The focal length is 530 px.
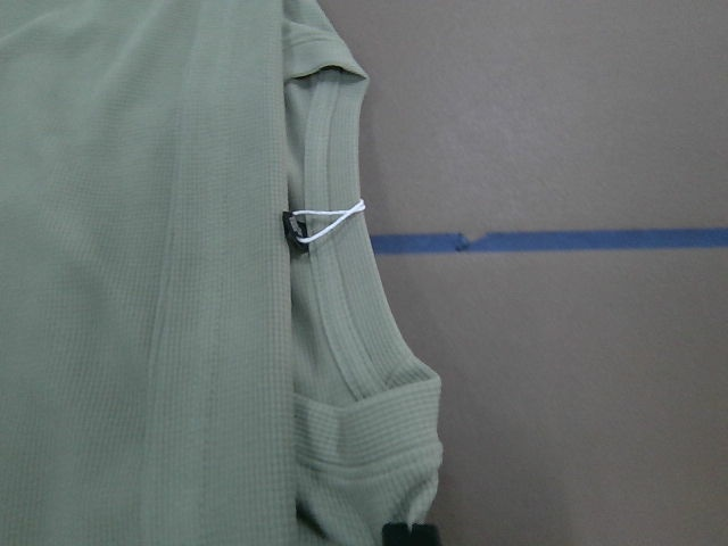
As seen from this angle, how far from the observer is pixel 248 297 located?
8.17 inches

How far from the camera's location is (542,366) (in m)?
0.22

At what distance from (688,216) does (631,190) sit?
0.093 ft

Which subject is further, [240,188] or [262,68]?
[262,68]

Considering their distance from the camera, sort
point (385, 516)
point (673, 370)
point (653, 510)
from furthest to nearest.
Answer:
point (673, 370) > point (653, 510) > point (385, 516)

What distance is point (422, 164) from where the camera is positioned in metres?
0.26

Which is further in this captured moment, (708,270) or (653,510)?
(708,270)

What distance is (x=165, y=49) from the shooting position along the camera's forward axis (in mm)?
278

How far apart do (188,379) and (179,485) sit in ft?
0.12

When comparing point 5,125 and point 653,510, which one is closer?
point 653,510

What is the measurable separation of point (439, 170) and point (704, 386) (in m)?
0.15

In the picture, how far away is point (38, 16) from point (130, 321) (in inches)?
7.78

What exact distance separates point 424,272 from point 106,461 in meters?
0.15

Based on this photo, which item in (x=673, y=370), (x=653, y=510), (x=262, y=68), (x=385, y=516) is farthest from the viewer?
(x=262, y=68)

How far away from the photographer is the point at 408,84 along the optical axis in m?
0.28

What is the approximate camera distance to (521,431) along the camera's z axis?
21.2cm

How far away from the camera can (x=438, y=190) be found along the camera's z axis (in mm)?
254

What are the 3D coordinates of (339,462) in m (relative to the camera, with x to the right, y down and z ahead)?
(-0.009, 0.063, 0.173)

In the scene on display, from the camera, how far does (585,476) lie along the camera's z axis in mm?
206

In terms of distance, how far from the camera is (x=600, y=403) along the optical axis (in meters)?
0.22

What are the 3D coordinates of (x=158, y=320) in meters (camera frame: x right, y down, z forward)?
(-0.085, 0.020, 0.217)

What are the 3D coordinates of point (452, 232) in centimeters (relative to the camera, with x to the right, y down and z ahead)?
(4.0, -1.8, 24.5)

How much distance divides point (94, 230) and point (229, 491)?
137 mm
